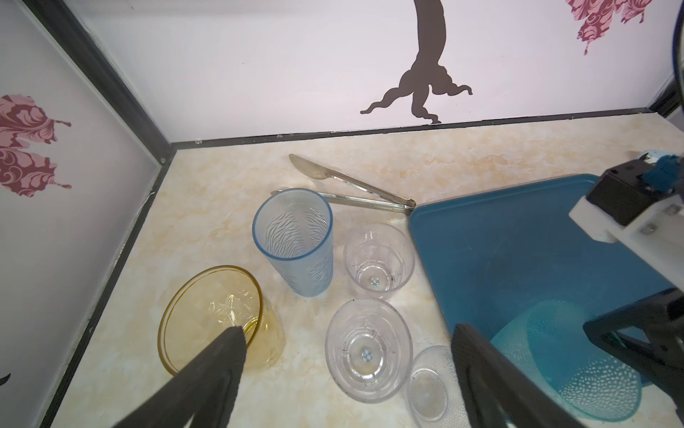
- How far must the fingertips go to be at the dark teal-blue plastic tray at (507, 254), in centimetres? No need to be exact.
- About 36 centimetres straight-line.
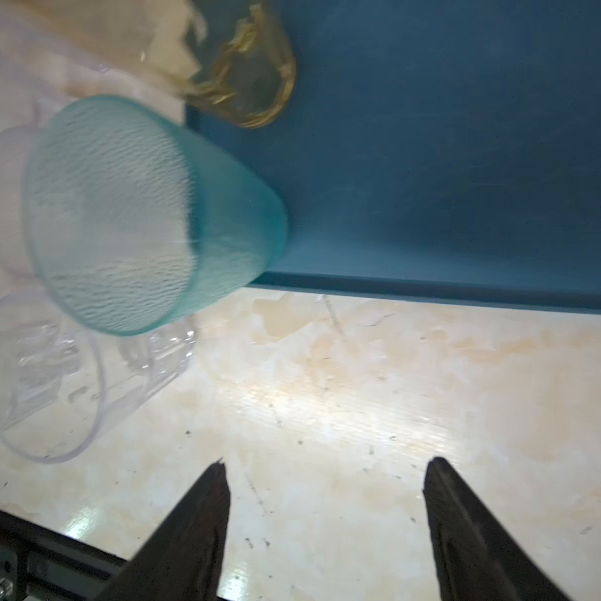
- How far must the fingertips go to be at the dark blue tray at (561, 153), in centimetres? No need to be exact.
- About 21 centimetres straight-line.
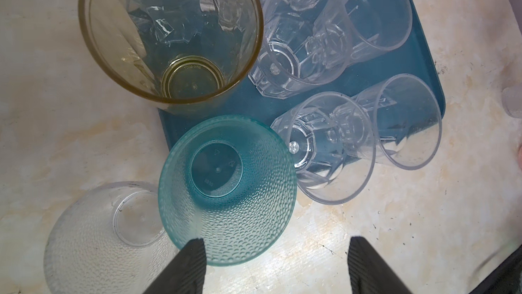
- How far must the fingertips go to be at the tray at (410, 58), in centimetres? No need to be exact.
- About 36 centimetres straight-line.
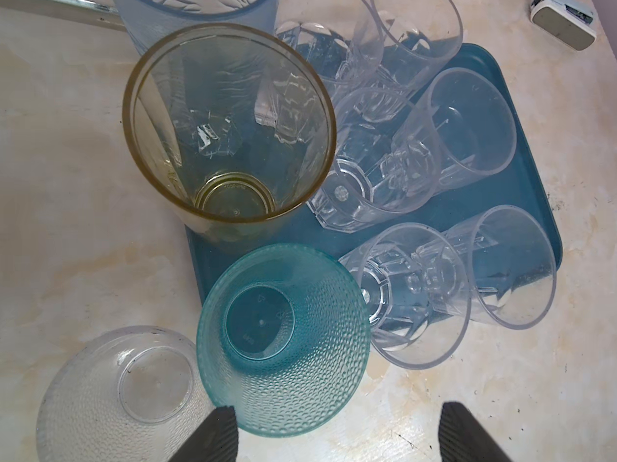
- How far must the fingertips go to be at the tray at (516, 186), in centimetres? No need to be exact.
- About 37 centimetres straight-line.
